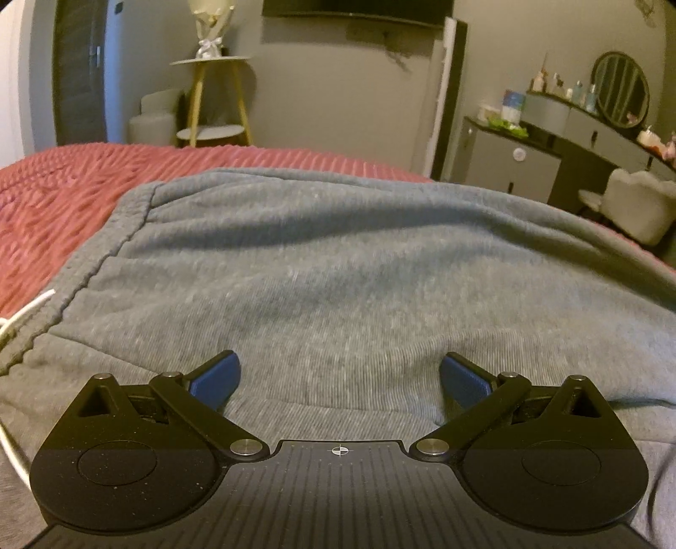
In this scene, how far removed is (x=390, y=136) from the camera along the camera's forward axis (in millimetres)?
1553

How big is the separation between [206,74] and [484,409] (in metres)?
1.93

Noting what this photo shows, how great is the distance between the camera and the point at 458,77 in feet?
3.65

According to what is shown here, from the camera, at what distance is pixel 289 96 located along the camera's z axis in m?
1.53

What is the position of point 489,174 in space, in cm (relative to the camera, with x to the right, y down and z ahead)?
(62.7, -42.2, 116.4)

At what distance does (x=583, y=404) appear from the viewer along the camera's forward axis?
0.07 meters

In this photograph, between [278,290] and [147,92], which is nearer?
[278,290]

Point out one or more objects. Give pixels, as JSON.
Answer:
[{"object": "red ribbed bed", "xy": [55, 190]}]

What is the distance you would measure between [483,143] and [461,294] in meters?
1.18

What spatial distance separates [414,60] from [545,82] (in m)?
0.68

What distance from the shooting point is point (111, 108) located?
1600 mm

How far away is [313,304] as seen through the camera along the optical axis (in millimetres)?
180

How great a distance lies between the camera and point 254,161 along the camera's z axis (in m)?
0.38

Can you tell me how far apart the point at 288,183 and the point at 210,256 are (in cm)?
9.4

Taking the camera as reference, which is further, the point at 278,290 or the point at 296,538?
the point at 278,290

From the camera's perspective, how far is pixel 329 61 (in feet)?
4.55

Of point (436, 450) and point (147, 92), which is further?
point (147, 92)

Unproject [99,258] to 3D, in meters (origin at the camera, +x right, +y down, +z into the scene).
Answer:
(-0.177, -0.012, 0.182)
